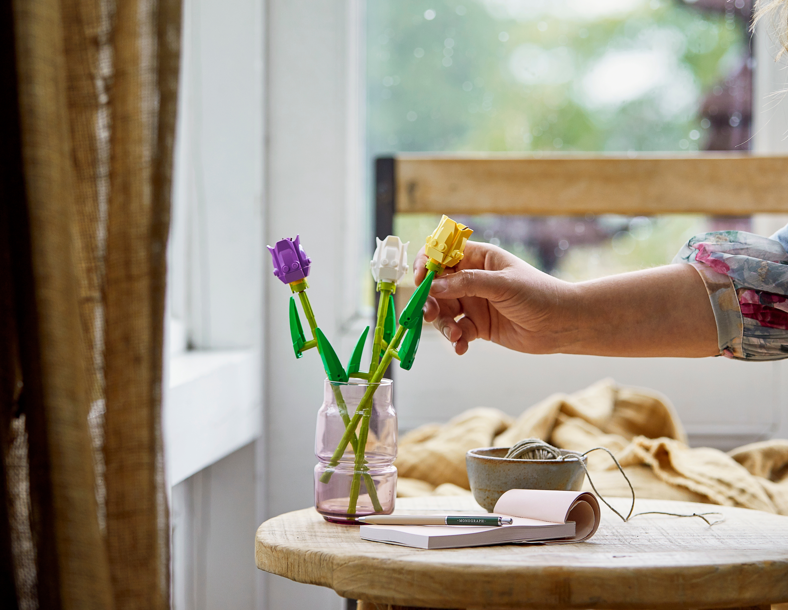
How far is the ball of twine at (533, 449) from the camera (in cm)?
181.1
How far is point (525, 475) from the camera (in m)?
1.783
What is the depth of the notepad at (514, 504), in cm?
170.3
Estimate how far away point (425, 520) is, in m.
1.719
